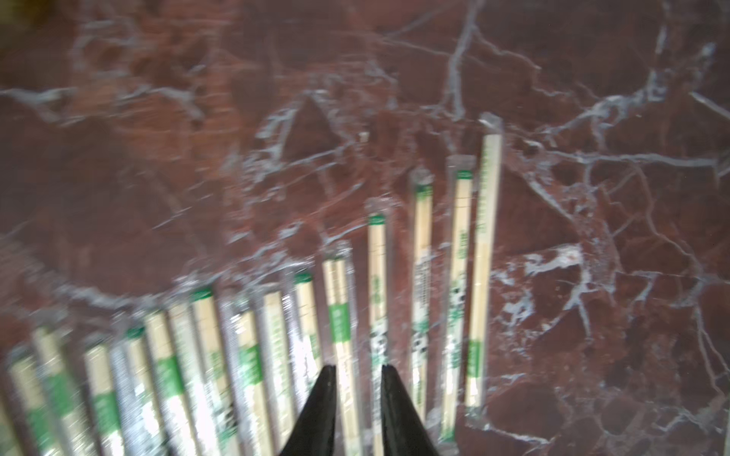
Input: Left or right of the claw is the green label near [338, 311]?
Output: Left.
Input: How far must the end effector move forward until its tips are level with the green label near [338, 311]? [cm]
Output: Around 8.0 centimetres.
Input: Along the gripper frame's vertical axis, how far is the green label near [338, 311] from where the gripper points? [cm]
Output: Down by 4.6 centimetres.
